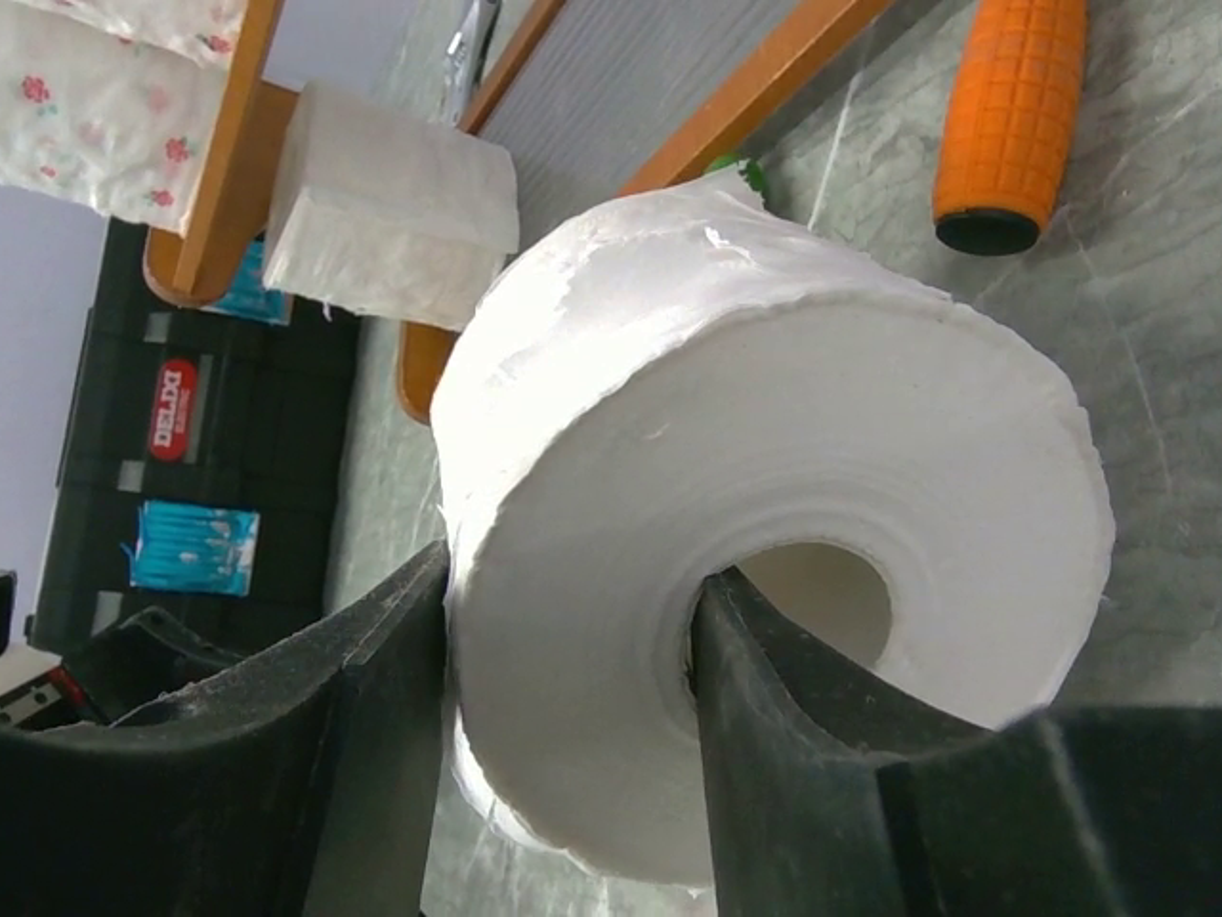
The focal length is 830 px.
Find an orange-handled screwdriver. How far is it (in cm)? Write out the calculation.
Location: (1018, 81)
Edge pixels: (947, 113), (1071, 134)
Apparent size = √((1071 − 947)² + (134 − 113)²) = 126 px
Real size ≈ 2.6 cm
Depth = focal length × real size / apparent size = 830 × 2.6 / 126 = 17.1 cm
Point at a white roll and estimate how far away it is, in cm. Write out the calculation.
Location: (720, 396)
Edge pixels: (452, 653), (1025, 343)
Apparent size = √((1025 − 452)² + (653 − 343)²) = 651 px
Real size ≈ 9.3 cm
Depth = focal length × real size / apparent size = 830 × 9.3 / 651 = 11.9 cm
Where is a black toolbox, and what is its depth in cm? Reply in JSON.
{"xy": [214, 392], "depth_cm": 66.3}
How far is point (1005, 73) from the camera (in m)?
0.18
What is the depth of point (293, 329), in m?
0.70
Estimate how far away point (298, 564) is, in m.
0.70
